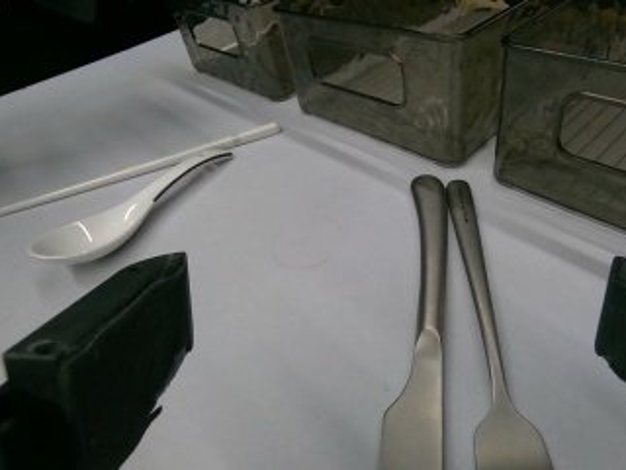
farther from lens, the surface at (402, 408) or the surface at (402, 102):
The surface at (402, 102).
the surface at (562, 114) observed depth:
0.178 m.
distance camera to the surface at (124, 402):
0.071 m.
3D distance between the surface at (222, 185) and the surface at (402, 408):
0.188 m.
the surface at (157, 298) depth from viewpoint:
0.079 m.
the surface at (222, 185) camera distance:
0.285 m.
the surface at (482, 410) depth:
0.145 m.
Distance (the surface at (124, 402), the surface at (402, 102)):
0.218 m.
